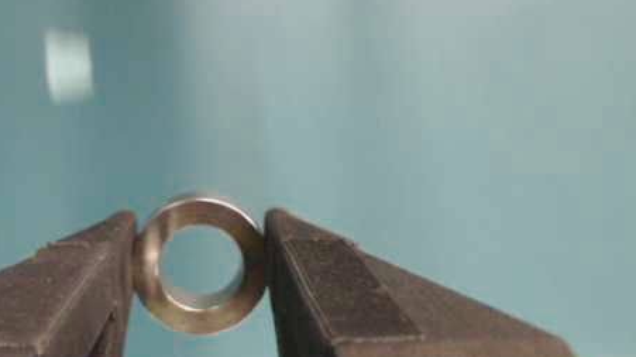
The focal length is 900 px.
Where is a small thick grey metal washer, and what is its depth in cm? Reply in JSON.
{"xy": [189, 312], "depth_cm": 15.9}
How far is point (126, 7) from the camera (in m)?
0.249
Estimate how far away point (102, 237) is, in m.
0.133
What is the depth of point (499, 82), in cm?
25.0
